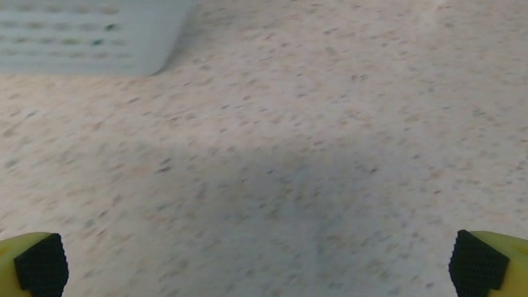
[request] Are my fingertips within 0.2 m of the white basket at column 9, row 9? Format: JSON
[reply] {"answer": true}
